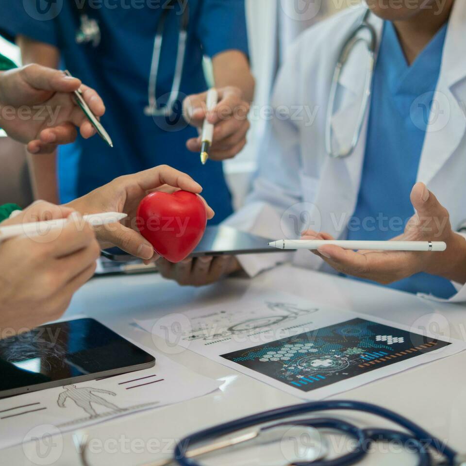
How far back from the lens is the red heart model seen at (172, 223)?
~71.0 cm
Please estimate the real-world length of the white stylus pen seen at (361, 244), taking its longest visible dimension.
~15.7 cm
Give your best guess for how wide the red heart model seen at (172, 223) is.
~6.5 cm
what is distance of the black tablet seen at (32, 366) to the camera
~66.1 cm
